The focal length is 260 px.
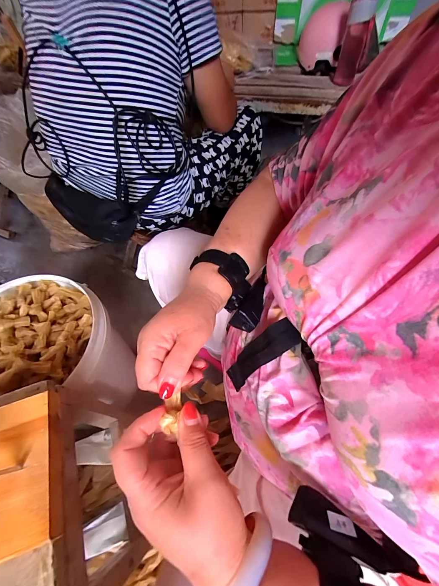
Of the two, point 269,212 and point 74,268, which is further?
point 74,268

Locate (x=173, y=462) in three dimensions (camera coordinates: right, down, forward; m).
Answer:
(-0.040, 0.144, 0.229)

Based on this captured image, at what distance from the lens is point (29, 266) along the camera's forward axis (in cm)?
98.6

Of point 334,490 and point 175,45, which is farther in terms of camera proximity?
point 175,45

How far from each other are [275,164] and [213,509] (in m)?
0.350

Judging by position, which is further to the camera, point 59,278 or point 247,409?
point 59,278

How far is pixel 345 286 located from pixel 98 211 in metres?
0.603

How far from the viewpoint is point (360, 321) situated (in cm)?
18.1

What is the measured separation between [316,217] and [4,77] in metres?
1.475

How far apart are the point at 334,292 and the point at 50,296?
0.580m

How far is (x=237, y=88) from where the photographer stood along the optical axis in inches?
37.11

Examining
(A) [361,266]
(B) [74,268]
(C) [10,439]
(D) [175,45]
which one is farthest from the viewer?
(B) [74,268]

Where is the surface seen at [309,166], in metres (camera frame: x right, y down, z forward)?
(0.095, -0.134, 0.265)

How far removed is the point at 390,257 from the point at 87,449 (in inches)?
24.59

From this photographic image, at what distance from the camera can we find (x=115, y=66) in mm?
422

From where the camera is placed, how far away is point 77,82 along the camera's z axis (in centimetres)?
43.7

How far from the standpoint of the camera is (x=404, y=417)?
0.154 meters

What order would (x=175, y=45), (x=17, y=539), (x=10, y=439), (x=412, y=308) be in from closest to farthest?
(x=412, y=308), (x=17, y=539), (x=10, y=439), (x=175, y=45)

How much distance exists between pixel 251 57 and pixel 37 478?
142.4 centimetres

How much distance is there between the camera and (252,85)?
94.9 cm

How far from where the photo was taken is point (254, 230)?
30.9cm

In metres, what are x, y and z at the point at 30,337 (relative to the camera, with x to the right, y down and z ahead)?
(-0.346, 0.080, 0.474)

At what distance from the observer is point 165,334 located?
23.9 centimetres
